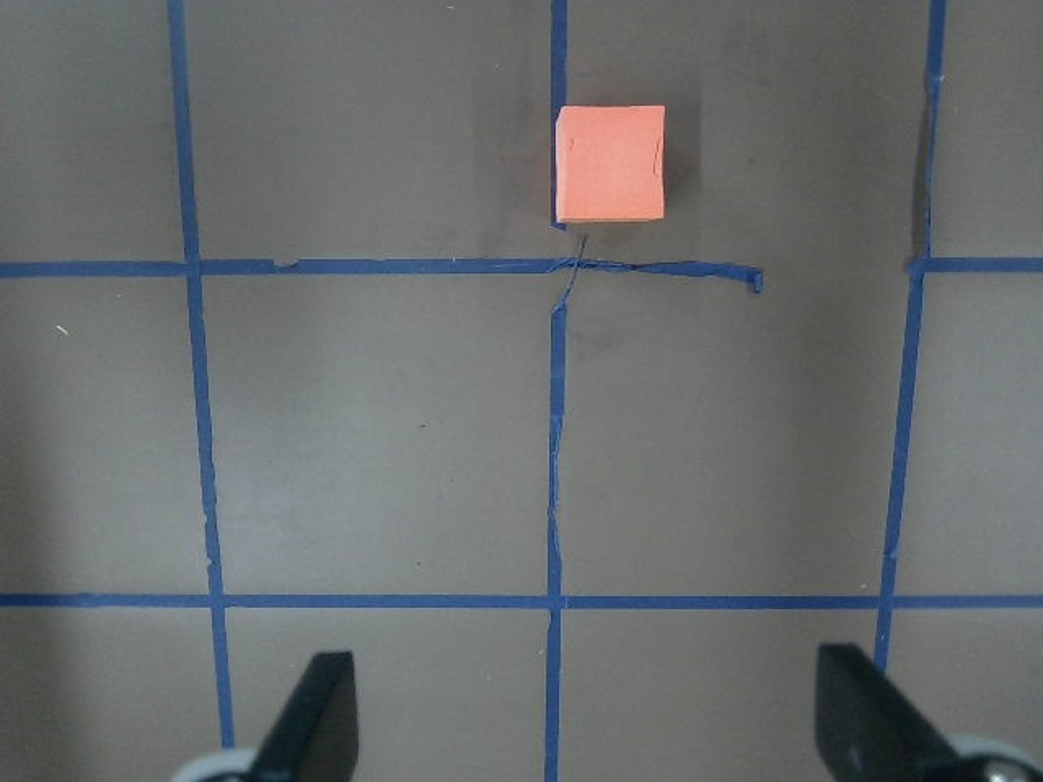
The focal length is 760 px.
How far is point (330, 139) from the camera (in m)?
0.489
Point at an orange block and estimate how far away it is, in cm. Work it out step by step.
Position in the image: (610, 145)
Edges: (610, 108), (610, 220)
Apparent size = 220 − 108 = 112 px
True size ≈ 6.3 cm
Distance from the camera = focal length × true size ÷ apparent size = 760 × 6.3 ÷ 112 = 42.8 cm
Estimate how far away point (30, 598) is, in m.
0.549
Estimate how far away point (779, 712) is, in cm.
55.7
